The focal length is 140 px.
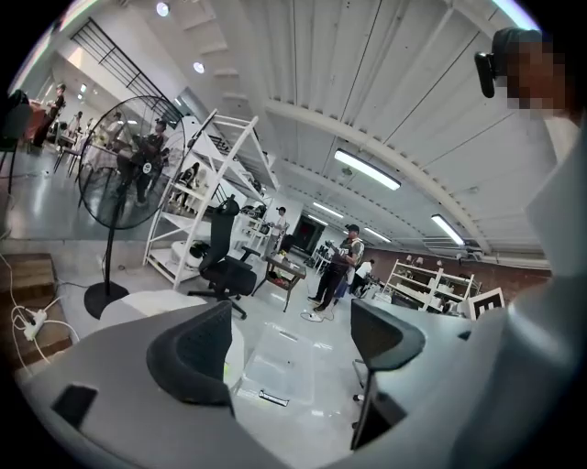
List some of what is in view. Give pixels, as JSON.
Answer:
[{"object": "bin", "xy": [279, 362]}]

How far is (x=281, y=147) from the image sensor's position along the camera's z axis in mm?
3108

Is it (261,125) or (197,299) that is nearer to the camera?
(197,299)

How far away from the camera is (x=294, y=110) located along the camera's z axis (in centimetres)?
170.4

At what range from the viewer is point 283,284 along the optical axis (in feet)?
6.506

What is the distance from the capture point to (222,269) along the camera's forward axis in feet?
4.086

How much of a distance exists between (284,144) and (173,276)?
327.3cm

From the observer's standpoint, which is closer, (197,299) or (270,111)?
(197,299)

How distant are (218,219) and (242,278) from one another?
625mm

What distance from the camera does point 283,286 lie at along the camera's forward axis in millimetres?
1969

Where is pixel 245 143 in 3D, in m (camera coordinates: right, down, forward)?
(-0.634, -1.095, 1.465)

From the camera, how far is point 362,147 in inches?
68.62

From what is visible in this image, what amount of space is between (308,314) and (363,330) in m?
2.461

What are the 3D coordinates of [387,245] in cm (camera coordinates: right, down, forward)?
(406.6, 58.2, 554.2)

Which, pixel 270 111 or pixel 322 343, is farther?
pixel 270 111

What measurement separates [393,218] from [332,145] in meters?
2.984

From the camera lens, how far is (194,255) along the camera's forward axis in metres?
1.360

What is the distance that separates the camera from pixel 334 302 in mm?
3246
